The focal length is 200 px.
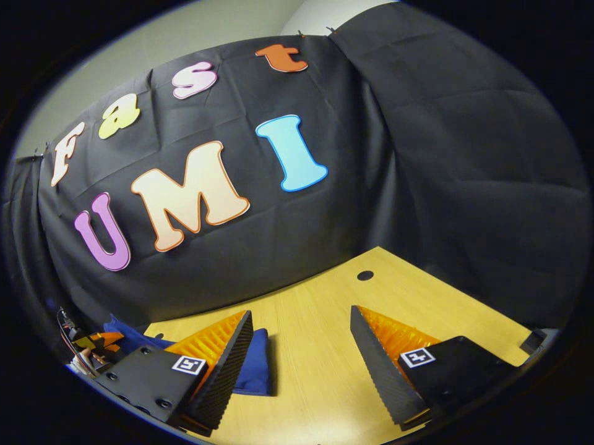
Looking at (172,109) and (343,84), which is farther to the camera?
(343,84)

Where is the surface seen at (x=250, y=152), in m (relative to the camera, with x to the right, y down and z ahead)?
(-0.154, -0.264, 0.611)

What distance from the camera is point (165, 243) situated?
0.578m

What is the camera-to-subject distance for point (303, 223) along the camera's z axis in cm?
68.0

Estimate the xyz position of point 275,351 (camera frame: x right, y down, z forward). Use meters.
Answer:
(-0.056, 0.376, 0.403)

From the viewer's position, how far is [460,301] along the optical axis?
1.003 feet

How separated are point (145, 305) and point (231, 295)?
0.443 m

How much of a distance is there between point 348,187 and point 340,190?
0.116 feet

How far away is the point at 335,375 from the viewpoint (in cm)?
27.6

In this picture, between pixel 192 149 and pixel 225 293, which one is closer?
pixel 192 149

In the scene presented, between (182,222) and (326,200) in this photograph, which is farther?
(326,200)

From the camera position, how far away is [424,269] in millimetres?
836

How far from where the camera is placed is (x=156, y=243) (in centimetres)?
56.9

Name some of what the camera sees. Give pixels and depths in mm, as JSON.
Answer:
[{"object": "table", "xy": [397, 290], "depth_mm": 462}, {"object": "jeans", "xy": [256, 364], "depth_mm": 341}]

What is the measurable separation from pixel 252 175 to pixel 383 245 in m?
0.619

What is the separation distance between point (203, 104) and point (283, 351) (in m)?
0.914

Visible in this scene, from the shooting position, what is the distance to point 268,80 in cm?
57.8

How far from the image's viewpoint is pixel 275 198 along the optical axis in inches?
25.46
